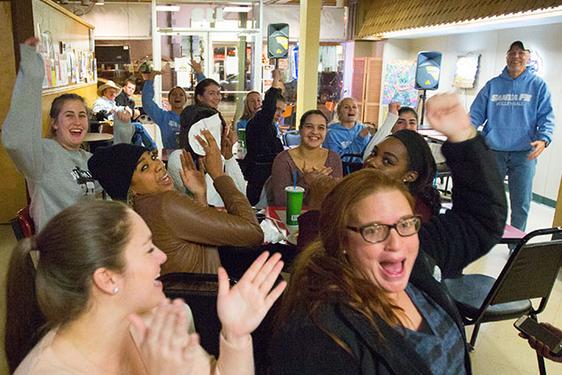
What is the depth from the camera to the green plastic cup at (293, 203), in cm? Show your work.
Edges: (293, 186), (295, 226)
Physical span across the view ~ 21.7 cm
Span in the image = sqrt((295 - 293)**2 + (226 - 186)**2) = 40 px
Focal length ~ 560 px
Distance from the camera = focal length * physical span / span in the image = 560 * 21.7 / 40 = 303.8 cm
